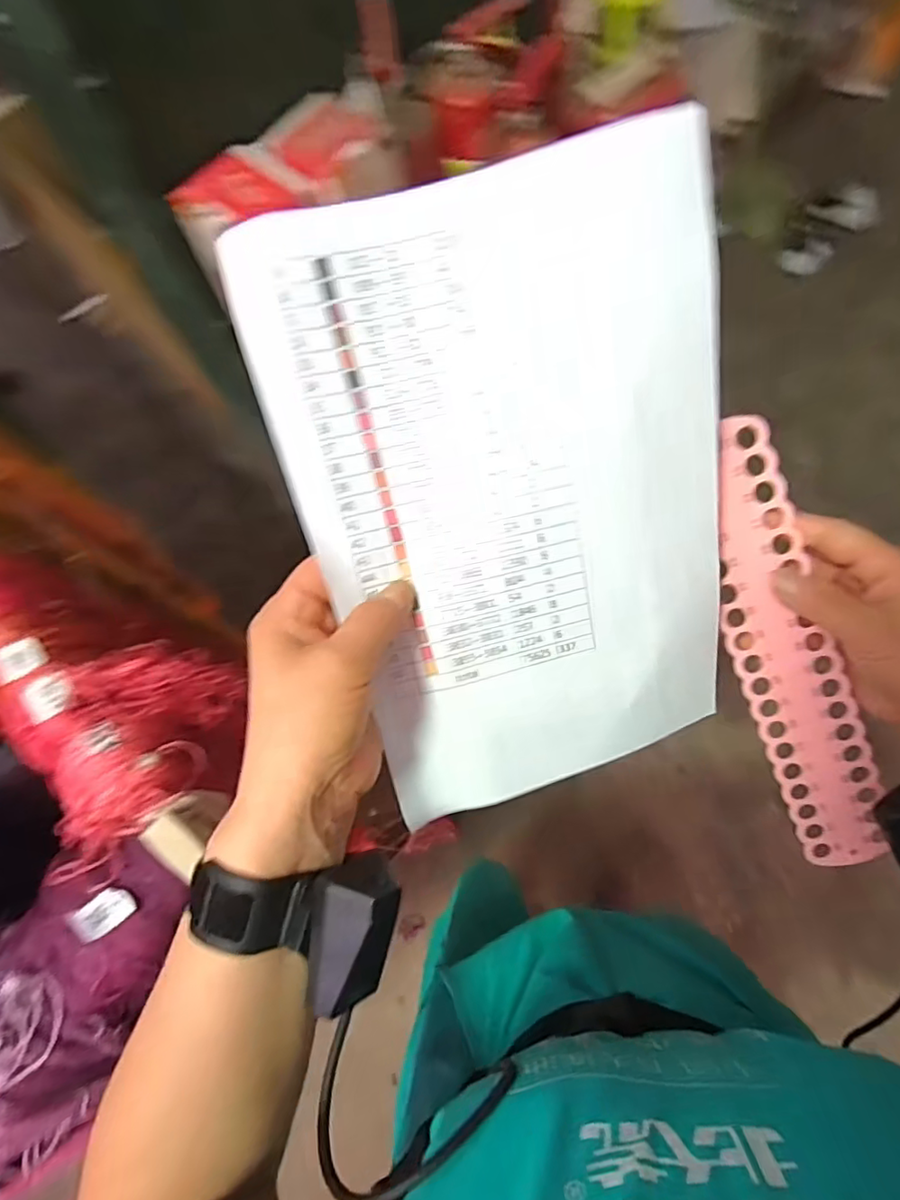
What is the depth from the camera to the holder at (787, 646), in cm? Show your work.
Edge pixels: (721, 421), (864, 862)
Physical size across the view ~ 28.8 cm
Size in the image = sqrt((864 - 721)**2 + (862 - 421)**2) = 464 px
Focal length ~ 570 px
Distance = focal length * physical size / size in the image = 570 * 28.8 / 464 = 35.4 cm
